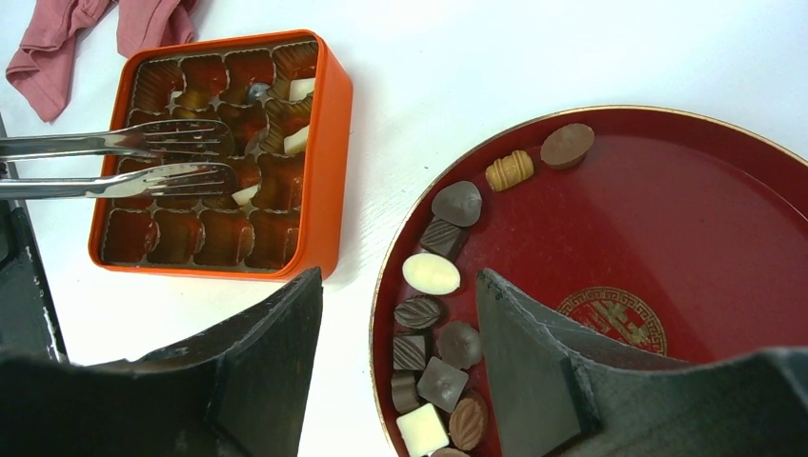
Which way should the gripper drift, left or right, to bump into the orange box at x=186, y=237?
left
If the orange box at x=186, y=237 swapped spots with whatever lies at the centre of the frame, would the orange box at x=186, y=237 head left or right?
right
